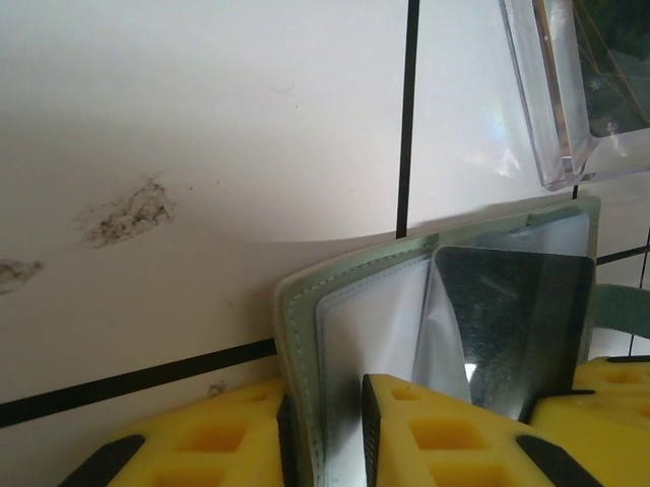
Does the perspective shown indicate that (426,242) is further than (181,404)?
Yes

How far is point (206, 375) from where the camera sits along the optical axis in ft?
0.260

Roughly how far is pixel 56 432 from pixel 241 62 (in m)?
0.071

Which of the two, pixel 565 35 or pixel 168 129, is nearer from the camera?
pixel 168 129

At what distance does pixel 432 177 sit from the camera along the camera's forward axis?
109 mm

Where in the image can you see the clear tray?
(554, 123)

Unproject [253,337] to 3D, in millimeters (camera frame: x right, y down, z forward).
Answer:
(-15, 19, 84)

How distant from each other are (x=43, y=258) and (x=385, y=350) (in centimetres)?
7.7

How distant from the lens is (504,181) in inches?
5.12

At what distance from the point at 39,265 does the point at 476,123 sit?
112 millimetres

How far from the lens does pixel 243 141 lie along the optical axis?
0.251ft

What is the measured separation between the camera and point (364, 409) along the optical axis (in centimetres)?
9.2

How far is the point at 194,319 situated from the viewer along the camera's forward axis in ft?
0.250

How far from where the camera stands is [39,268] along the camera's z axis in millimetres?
60

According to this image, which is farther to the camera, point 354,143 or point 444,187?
point 444,187

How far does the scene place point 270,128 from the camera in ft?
0.260

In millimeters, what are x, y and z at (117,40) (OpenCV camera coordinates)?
(-32, -32, 62)

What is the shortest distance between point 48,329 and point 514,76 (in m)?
0.137
